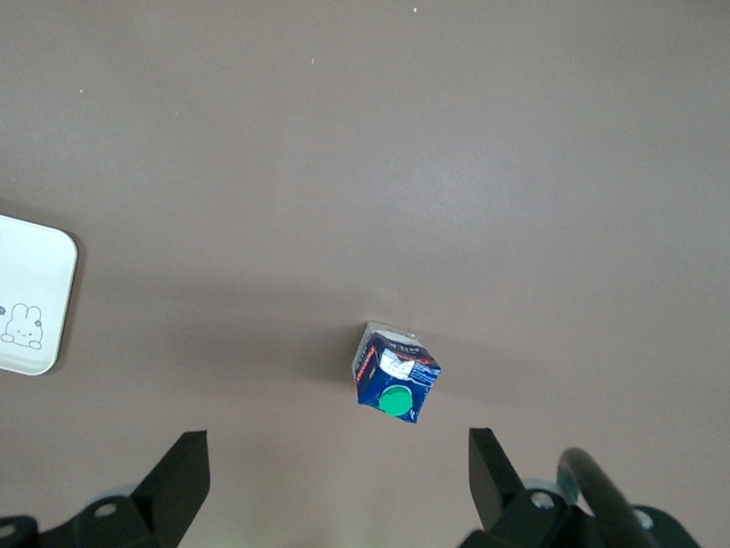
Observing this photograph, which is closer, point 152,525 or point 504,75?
point 152,525

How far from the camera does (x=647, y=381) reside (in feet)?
2.155

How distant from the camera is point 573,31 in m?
0.605

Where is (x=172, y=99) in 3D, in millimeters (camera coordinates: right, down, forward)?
(-274, -247, 614)

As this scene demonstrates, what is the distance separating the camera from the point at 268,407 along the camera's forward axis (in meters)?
0.659

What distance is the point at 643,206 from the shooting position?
24.80 inches

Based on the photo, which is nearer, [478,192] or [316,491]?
[478,192]

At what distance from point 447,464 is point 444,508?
0.240ft

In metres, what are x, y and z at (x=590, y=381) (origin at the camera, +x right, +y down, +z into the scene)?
(0.333, 0.159, 0.657)

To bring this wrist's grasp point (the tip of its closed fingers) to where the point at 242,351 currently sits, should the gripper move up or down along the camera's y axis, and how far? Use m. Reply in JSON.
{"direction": "down", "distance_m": 0.051}

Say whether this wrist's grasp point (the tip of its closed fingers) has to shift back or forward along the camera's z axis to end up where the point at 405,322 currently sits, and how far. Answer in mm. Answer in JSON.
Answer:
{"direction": "forward", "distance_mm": 483}

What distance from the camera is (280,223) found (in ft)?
2.073

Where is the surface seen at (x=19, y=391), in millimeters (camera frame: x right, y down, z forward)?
(-521, 173, 655)

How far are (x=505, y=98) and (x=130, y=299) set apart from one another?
0.610 meters

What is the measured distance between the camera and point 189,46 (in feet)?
1.993

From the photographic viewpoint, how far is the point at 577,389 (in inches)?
25.90

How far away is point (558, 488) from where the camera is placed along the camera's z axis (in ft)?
0.411

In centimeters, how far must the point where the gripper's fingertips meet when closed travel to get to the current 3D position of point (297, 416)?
52.8

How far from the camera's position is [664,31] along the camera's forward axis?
1.984 ft

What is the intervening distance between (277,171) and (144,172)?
0.625 feet

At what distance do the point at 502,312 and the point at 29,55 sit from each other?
29.85 inches

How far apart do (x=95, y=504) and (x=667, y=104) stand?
30.13 inches

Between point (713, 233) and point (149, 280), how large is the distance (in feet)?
2.695

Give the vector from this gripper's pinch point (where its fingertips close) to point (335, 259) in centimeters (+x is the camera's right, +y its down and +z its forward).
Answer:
(-3.5, -8.3, 47.3)
